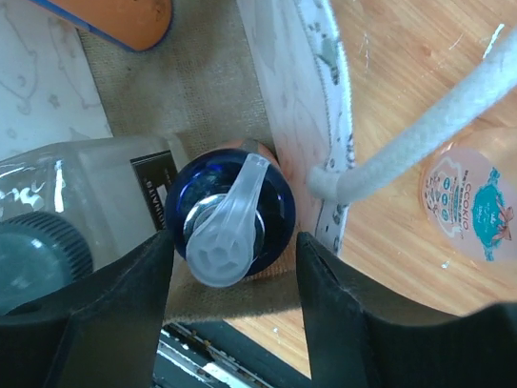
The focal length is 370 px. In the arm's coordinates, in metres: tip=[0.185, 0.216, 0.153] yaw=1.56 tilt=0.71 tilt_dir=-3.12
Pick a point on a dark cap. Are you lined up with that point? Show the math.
Dark cap: at (18, 266)
Going straight down, the gripper lands at: (233, 241)
Gap right in the picture ≈ -0.062 m
Gap up in the picture ≈ 0.003 m
Picture right, in the arm's axes = (cos(yaw), sin(yaw)) = (cos(1.56), sin(1.56)) = (0.011, 1.000)
Picture up, in the arm's axes = (-sin(yaw), cos(yaw)) = (-1.000, 0.011)
Move = gap right * picture right + gap up * picture up = -0.062 * (0.011, 1.000) + 0.003 * (-1.000, 0.011) = (-0.004, -0.062) m
Goal = tip + move = (0.185, 0.216) + (-0.004, -0.062) = (0.181, 0.154) m
Distance to move = sqrt((-0.004)^2 + (-0.062)^2) = 0.062 m
Lined up (within 0.02 m)? 0.062 >= 0.02, so no
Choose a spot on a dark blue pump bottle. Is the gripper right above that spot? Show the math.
Dark blue pump bottle: at (228, 210)
Going straight down, the gripper lands at: (233, 241)
Gap right in the picture ≈ 0.000 m
Gap up in the picture ≈ 0.017 m
Picture right, in the arm's axes = (cos(yaw), sin(yaw)) = (cos(1.56), sin(1.56)) = (0.011, 1.000)
Picture up, in the arm's axes = (-sin(yaw), cos(yaw)) = (-1.000, 0.011)
Move = gap right * picture right + gap up * picture up = 0.000 * (0.011, 1.000) + 0.017 * (-1.000, 0.011) = (-0.017, 0.000) m
Goal = tip + move = (0.185, 0.216) + (-0.017, 0.000) = (0.168, 0.216) m
Distance to move = sqrt((-0.017)^2 + 0.000^2) = 0.017 m
Lined up (within 0.02 m)? 0.017 < 0.02, so yes
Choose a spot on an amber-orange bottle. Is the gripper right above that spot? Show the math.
Amber-orange bottle: at (104, 0)
Going straight down, the gripper lands at: (233, 241)
Gap right in the picture ≈ -0.063 m
Gap up in the picture ≈ 0.104 m
Picture right, in the arm's axes = (cos(yaw), sin(yaw)) = (cos(1.56), sin(1.56)) = (0.011, 1.000)
Picture up, in the arm's axes = (-sin(yaw), cos(yaw)) = (-1.000, 0.011)
Move = gap right * picture right + gap up * picture up = -0.063 * (0.011, 1.000) + 0.104 * (-1.000, 0.011) = (-0.105, -0.062) m
Goal = tip + move = (0.185, 0.216) + (-0.105, -0.062) = (0.080, 0.154) m
Distance to move = sqrt((-0.105)^2 + (-0.062)^2) = 0.122 m
Lined up (within 0.02 m)? 0.122 >= 0.02, so no
